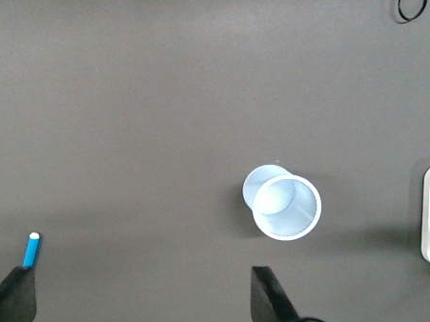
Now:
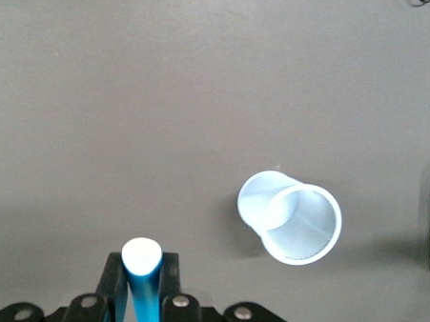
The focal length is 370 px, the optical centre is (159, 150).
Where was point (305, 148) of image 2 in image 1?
[301, 145]
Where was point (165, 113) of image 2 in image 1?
[182, 116]
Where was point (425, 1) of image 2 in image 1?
[409, 19]
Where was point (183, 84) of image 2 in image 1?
[196, 93]
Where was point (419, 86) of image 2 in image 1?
[406, 92]
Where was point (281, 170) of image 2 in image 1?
[280, 164]
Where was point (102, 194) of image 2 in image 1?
[132, 180]
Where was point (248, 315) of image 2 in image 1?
on the gripper
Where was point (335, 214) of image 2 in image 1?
[315, 199]
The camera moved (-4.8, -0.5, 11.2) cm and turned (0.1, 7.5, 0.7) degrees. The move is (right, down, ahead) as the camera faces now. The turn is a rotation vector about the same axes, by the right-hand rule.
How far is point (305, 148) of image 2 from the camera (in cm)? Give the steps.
Same point in image 1: (301, 145)
Lens distortion: small
Corrected for the turn = (301, 145) rotated by (-0.1, -7.5, -0.7) degrees = (248, 144)
Shift in x = 248 - 305 = -57 px
Pixels from centre = 248 - 159 = 89 px
Depth = (focal length * move right - pixels from centre * move ahead) / shift = (370 * (-4.8) - 89 * 11.2) / (-57) = (-1776 - 996.8) / (-57) = -2772.8 / (-57) = 48.6 cm
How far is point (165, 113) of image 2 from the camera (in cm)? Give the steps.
Same point in image 1: (182, 116)
Lens distortion: small
Corrected for the turn = (182, 116) rotated by (-0.1, -7.5, -0.7) degrees = (133, 117)
Shift in x = 133 - 165 = -32 px
Pixels from centre = 133 - 159 = -26 px
Depth = (focal length * move right - pixels from centre * move ahead) / shift = (370 * (-4.8) - (-26) * 11.2) / (-32) = (-1776 - (-291.2)) / (-32) = -1484.8 / (-32) = 46.4 cm
